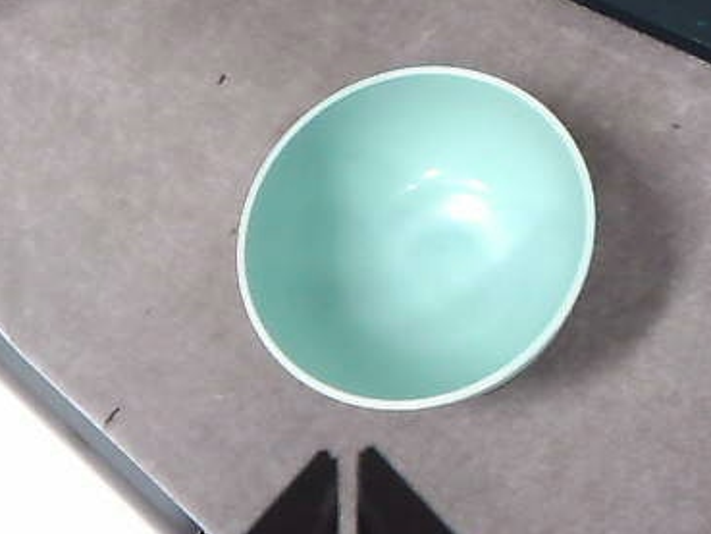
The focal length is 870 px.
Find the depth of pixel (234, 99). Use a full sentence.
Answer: In this image, the depth of pixel (234, 99) is roughly 0.392 m.
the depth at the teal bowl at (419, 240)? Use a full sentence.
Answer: The teal bowl at (419, 240) appears at a camera distance of 0.340 m.
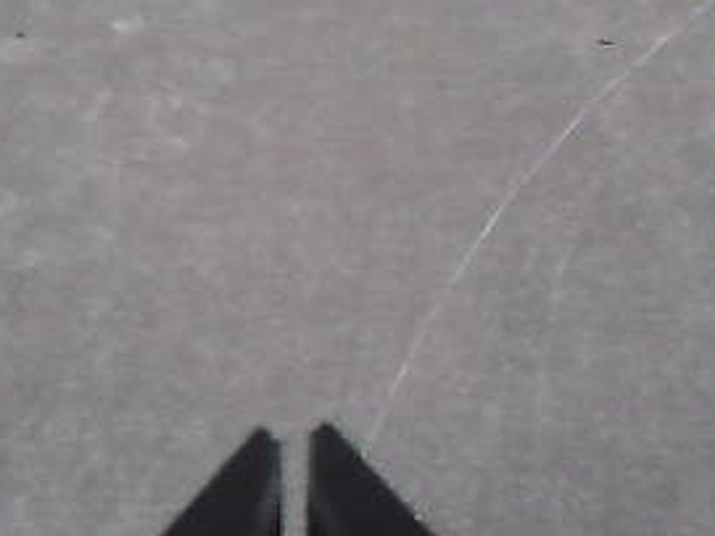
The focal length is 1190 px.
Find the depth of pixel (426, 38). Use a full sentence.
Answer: In this image, the depth of pixel (426, 38) is roughly 0.453 m.
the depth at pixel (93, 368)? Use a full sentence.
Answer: Pixel (93, 368) appears at a camera distance of 0.300 m.
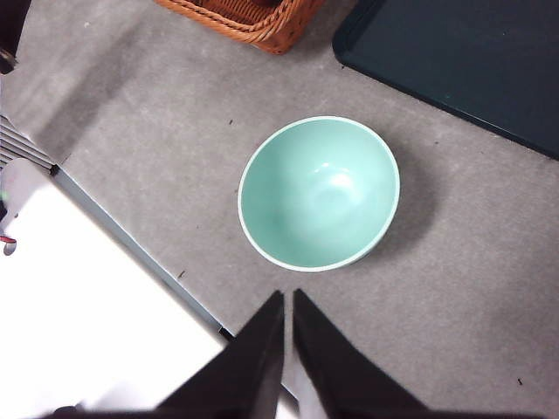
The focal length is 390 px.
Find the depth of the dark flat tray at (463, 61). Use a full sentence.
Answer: In this image, the depth of the dark flat tray at (463, 61) is roughly 0.332 m.
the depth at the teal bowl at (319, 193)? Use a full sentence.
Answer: The teal bowl at (319, 193) appears at a camera distance of 0.339 m.
